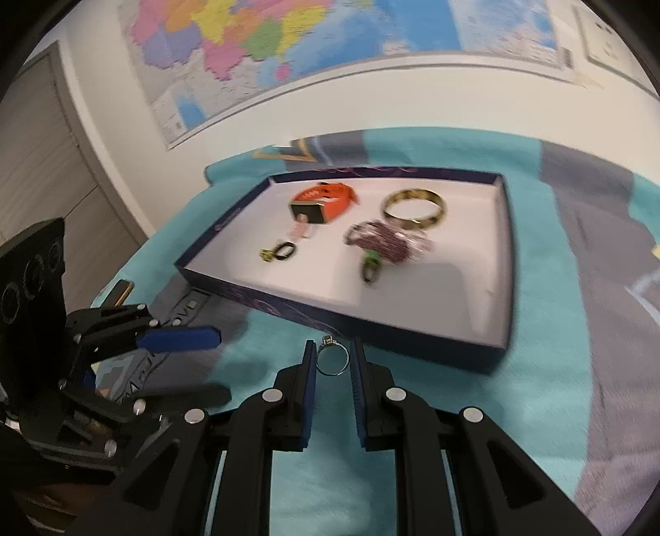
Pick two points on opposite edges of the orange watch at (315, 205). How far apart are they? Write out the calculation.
Actual size ≈ 7.0 cm
Edges: (293, 216), (352, 189)
Size in the image = sqrt((352 - 293)^2 + (216 - 189)^2) = 65 px
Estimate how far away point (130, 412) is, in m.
0.079
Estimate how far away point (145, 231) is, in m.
1.131
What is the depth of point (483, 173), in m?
0.194
